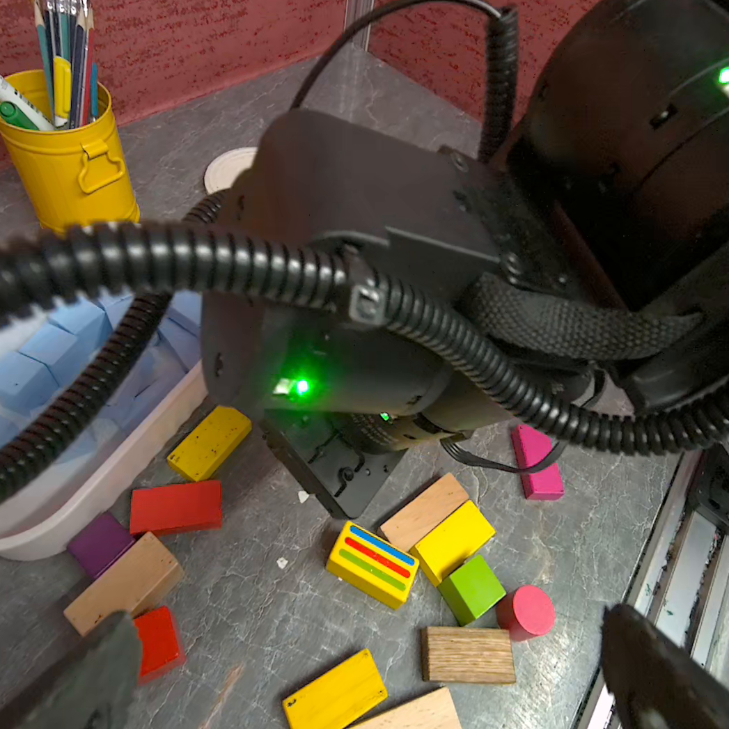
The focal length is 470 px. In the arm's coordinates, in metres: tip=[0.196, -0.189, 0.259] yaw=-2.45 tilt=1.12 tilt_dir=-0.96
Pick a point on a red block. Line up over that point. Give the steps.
Red block: at (173, 509)
Spot straight below the gripper: (307, 705)
Gap right in the picture ≈ -0.102 m
Gap up in the picture ≈ 0.105 m
Picture right, in the arm's axes = (cos(yaw), sin(yaw)) = (cos(-2.45), sin(-2.45)) = (-0.770, -0.638)
Picture up, in the arm's axes = (-sin(yaw), cos(yaw)) = (0.638, -0.770)
Move = gap right × picture right + gap up × picture up = -0.102 × (-0.770, -0.638) + 0.105 × (0.638, -0.770) = (0.146, -0.016) m
New position = tip + move = (0.196, -0.189) + (0.146, -0.016) = (0.342, -0.205) m
Distance to move = √(0.146² + (-0.016)²) = 0.147 m
Lined up before the move (within 0.02 m)? 0.147 ≥ 0.02, so no
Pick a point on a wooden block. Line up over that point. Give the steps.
Wooden block: at (145, 572)
Spot straight below the gripper: (307, 705)
Gap right in the picture ≈ -0.106 m
Gap up in the picture ≈ 0.062 m
Picture right, in the arm's axes = (cos(yaw), sin(yaw)) = (cos(-2.45), sin(-2.45)) = (-0.770, -0.638)
Picture up, in the arm's axes = (-sin(yaw), cos(yaw)) = (0.638, -0.770)
Move = gap right × picture right + gap up × picture up = -0.106 × (-0.770, -0.638) + 0.062 × (0.638, -0.770) = (0.121, 0.020) m
New position = tip + move = (0.196, -0.189) + (0.121, 0.020) = (0.317, -0.169) m
Distance to move = √(0.121² + 0.020²) = 0.123 m
Lined up before the move (within 0.02 m)? 0.123 ≥ 0.02, so no
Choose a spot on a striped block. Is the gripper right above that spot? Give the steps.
Striped block: at (368, 561)
Spot straight below the gripper: (307, 705)
Gap right in the picture ≈ 0.035 m
Gap up in the picture ≈ 0.075 m
Picture right, in the arm's axes = (cos(yaw), sin(yaw)) = (cos(-2.45), sin(-2.45)) = (-0.770, -0.638)
Picture up, in the arm's axes = (-sin(yaw), cos(yaw)) = (0.638, -0.770)
Move = gap right × picture right + gap up × picture up = 0.035 × (-0.770, -0.638) + 0.075 × (0.638, -0.770) = (0.021, -0.080) m
New position = tip + move = (0.196, -0.189) + (0.021, -0.080) = (0.217, -0.269) m
Distance to move = √(0.021² + (-0.080)²) = 0.083 m
Lined up (within 0.02 m)? 0.083 ≥ 0.02, so no
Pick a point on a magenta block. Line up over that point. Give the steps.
Magenta block: at (544, 485)
Spot straight below the gripper: (307, 705)
Gap right in the picture ≈ 0.185 m
Gap up in the picture ≈ 0.142 m
Picture right, in the arm's axes = (cos(yaw), sin(yaw)) = (cos(-2.45), sin(-2.45)) = (-0.770, -0.638)
Picture up, in the arm's axes = (-sin(yaw), cos(yaw)) = (0.638, -0.770)
Move = gap right × picture right + gap up × picture up = 0.185 × (-0.770, -0.638) + 0.142 × (0.638, -0.770) = (-0.052, -0.227) m
New position = tip + move = (0.196, -0.189) + (-0.052, -0.227) = (0.144, -0.416) m
Distance to move = √((-0.052)² + (-0.227)²) = 0.233 m
Lined up before the move (within 0.02 m)? 0.233 ≥ 0.02, so no
